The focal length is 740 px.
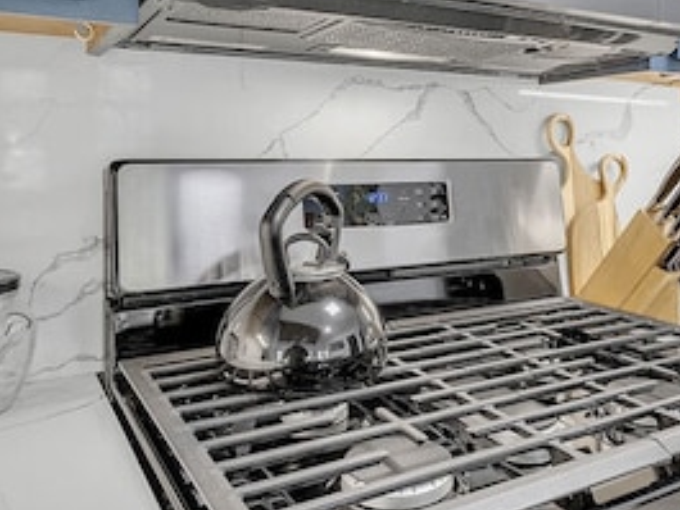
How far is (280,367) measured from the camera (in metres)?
0.83

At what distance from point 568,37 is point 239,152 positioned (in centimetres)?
52

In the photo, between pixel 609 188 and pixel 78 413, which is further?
pixel 609 188

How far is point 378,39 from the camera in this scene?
1020 millimetres

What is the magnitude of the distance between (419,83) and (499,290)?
1.25 ft

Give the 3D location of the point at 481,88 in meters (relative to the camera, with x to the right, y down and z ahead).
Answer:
(0.26, -0.31, 1.30)

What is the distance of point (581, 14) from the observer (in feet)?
2.89

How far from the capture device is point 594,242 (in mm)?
1378

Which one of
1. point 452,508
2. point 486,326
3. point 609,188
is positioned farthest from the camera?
point 609,188

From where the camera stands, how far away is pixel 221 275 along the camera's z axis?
107cm

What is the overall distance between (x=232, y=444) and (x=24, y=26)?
0.58 meters

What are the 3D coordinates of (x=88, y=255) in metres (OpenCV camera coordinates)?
(-0.33, -0.01, 1.07)

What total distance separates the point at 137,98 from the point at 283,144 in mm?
222

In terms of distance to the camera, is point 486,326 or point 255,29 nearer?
point 255,29

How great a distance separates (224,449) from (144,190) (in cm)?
43

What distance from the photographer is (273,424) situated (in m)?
0.83

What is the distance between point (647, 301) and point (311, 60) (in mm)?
689

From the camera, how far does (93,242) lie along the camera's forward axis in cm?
108

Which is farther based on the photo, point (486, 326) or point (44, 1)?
point (486, 326)

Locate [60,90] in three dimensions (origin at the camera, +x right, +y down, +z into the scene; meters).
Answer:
(-0.37, -0.23, 1.04)

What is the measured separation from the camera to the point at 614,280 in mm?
1261

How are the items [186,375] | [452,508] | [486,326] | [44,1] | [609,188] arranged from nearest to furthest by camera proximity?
[452,508] → [44,1] → [186,375] → [486,326] → [609,188]

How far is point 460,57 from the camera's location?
45.8 inches
